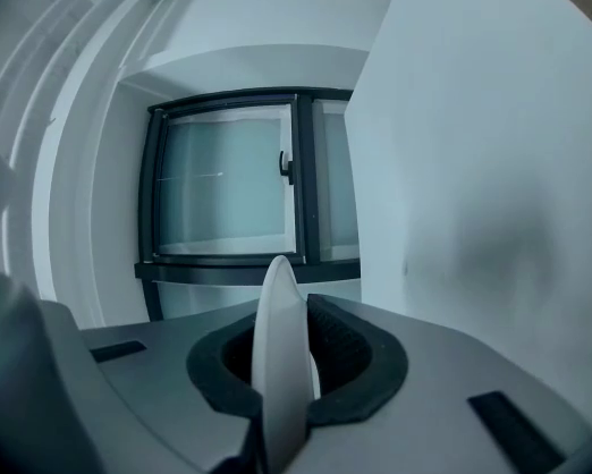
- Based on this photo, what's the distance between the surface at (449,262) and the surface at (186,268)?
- 35 inches.
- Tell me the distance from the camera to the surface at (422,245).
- 10 inches.
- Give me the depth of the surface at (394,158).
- 12 inches.
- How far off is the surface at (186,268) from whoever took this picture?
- 28 inches.
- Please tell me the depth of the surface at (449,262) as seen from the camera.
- 8 inches.
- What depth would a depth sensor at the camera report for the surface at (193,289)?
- 32 inches.
